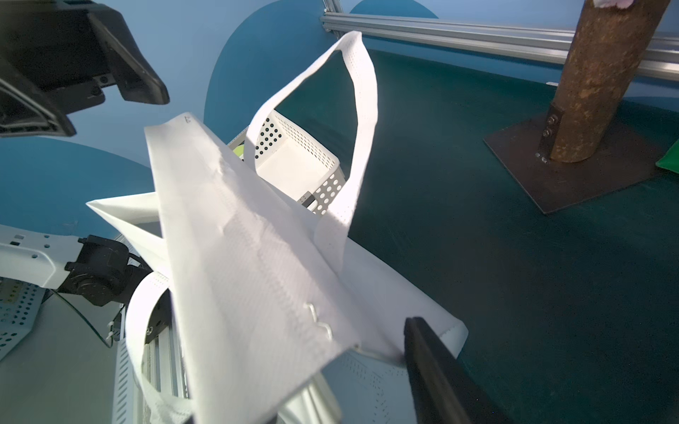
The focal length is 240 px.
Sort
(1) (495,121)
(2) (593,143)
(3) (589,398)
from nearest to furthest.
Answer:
(3) (589,398), (2) (593,143), (1) (495,121)

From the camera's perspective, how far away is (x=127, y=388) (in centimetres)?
40.1

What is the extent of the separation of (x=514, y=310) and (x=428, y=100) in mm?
379

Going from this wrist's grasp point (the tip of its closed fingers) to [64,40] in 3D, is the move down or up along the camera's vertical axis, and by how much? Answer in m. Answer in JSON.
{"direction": "up", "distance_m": 0.157}

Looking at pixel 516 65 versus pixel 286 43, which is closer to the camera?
pixel 516 65

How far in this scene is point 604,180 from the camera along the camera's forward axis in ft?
0.939

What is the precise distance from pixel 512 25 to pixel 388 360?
50.7cm

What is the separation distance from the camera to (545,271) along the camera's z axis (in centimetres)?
26.5

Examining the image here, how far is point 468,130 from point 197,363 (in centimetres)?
45.7

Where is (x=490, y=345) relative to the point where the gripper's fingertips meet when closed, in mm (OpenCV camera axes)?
(154, 91, 155)

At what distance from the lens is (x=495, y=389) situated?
0.231 m

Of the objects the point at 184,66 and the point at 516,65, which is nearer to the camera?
the point at 516,65

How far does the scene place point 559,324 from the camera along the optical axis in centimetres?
23.8

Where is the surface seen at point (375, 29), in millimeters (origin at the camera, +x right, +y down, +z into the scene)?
(90, -395, 590)

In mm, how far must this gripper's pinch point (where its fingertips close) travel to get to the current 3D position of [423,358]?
31

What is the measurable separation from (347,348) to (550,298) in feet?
0.955

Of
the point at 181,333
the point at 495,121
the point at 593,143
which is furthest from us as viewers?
the point at 495,121

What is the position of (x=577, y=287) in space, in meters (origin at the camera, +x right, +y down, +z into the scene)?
(0.248, 0.085, 0.247)

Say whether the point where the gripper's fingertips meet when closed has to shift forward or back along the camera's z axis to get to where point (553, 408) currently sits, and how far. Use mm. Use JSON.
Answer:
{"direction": "forward", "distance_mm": 116}

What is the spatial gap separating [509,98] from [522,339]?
1.166ft

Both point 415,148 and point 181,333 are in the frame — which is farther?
point 415,148

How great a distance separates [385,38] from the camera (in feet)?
2.042

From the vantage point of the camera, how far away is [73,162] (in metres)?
0.576

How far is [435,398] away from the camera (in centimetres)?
6.1

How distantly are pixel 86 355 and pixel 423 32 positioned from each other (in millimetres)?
920

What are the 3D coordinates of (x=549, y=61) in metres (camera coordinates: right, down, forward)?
(0.306, -0.189, 0.346)

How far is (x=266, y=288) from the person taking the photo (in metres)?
0.077
